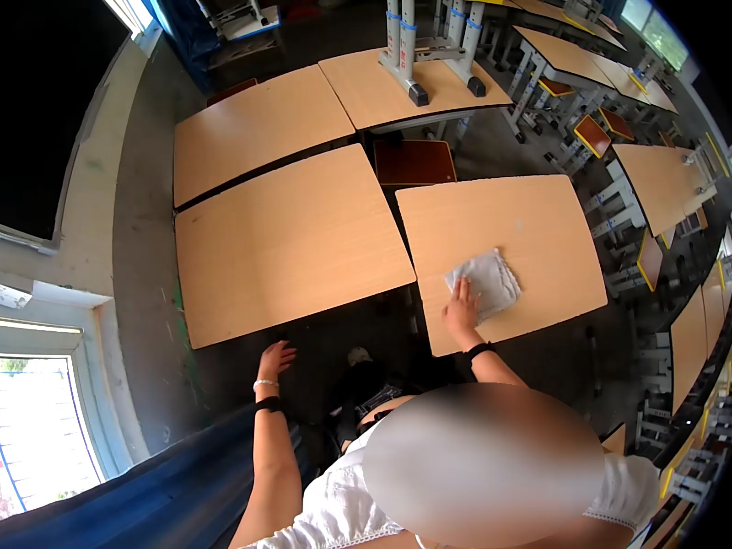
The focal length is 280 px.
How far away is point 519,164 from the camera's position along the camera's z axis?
1.589 m

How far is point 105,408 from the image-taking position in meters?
0.347

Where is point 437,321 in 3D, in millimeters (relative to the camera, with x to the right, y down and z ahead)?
(172, 110, 656)

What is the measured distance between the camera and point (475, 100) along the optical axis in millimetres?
816

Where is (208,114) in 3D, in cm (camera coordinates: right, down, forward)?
(-58.8, -64.4, 84.4)

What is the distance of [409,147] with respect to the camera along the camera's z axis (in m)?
1.112

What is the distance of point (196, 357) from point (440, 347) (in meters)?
0.672

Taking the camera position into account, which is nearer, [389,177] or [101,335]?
[101,335]

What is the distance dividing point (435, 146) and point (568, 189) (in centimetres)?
59.7

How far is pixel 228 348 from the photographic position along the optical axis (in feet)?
3.656

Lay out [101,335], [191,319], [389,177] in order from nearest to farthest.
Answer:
[101,335] → [191,319] → [389,177]

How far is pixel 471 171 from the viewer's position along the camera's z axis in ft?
5.401

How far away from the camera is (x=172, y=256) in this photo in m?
0.718

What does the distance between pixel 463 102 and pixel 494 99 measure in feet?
0.468

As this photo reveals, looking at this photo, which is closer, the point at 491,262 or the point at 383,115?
the point at 491,262

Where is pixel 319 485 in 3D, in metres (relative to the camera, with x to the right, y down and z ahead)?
(-0.041, 0.210, 0.220)

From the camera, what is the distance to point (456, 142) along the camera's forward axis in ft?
4.283

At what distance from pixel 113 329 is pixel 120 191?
37.0cm

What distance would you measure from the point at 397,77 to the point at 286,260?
74.9cm

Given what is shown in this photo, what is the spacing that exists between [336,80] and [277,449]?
1.115 m

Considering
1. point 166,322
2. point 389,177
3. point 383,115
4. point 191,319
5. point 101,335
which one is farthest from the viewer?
point 389,177

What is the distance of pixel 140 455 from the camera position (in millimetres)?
357

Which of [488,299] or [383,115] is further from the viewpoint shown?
[383,115]
